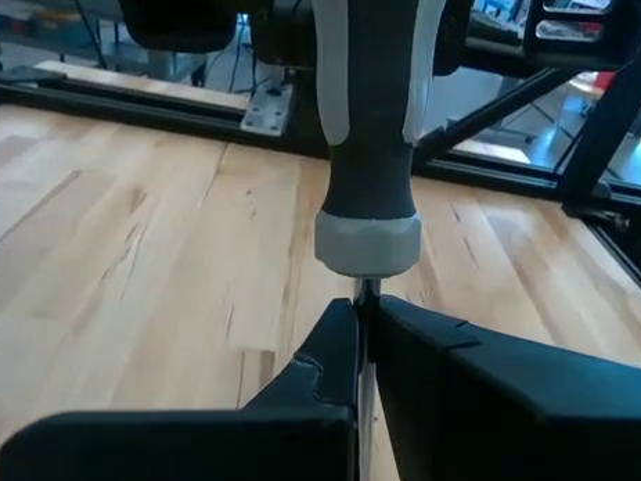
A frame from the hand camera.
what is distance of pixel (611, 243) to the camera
0.517 metres

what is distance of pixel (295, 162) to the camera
0.544 metres

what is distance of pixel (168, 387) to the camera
0.262 metres

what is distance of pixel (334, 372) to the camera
0.068 metres

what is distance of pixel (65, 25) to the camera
2.019 metres

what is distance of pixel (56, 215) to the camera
0.377 metres

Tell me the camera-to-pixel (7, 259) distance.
0.324 metres

